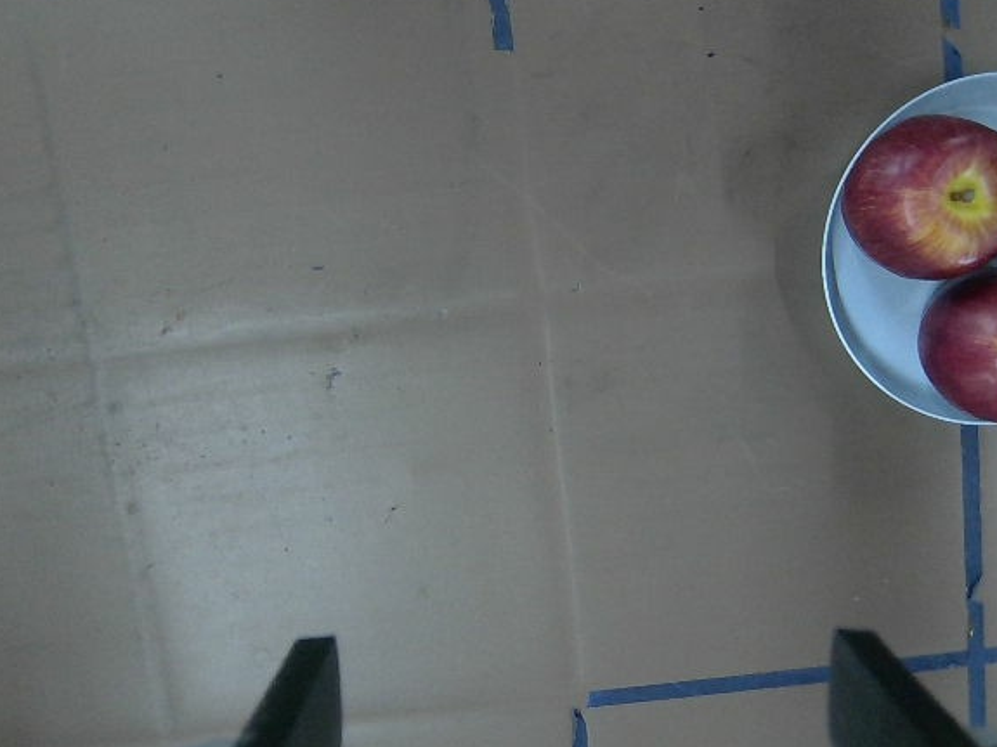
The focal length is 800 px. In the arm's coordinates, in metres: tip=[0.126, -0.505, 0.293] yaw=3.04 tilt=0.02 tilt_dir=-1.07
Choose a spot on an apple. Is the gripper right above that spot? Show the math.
Apple: pixel (935, 189)
Where the gripper would land: (551, 427)
Error right in the image ≈ 0.175 m
Error up in the image ≈ 0.119 m
Image right, in the arm's axes = (cos(yaw), sin(yaw)) = (cos(3.04), sin(3.04)) = (-0.995, 0.101)
Image up, in the arm's axes = (-sin(yaw), cos(yaw)) = (-0.101, -0.995)
Move = error right · image right + error up · image up = 0.175 · (-0.995, 0.101) + 0.119 · (-0.101, -0.995) = (-0.186, -0.101) m
Goal = tip + move = (0.126, -0.505) + (-0.186, -0.101) = (-0.060, -0.606) m
Length of the move = √((-0.186)² + (-0.101)²) = 0.212 m
Lined up (within 0.02 m)? 0.212 ≥ 0.02, so no
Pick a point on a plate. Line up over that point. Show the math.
Plate: pixel (876, 305)
Where the gripper would land: (551, 427)
Error right in the image ≈ 0.177 m
Error up in the image ≈ 0.066 m
Image right, in the arm's axes = (cos(yaw), sin(yaw)) = (cos(3.04), sin(3.04)) = (-0.995, 0.101)
Image up, in the arm's axes = (-sin(yaw), cos(yaw)) = (-0.101, -0.995)
Move = error right · image right + error up · image up = 0.177 · (-0.995, 0.101) + 0.066 · (-0.101, -0.995) = (-0.183, -0.048) m
Goal = tip + move = (0.126, -0.505) + (-0.183, -0.048) = (-0.057, -0.553) m
Length of the move = √((-0.183)² + (-0.048)²) = 0.189 m
Lined up before moving (within 0.02 m)? 0.189 ≥ 0.02, so no
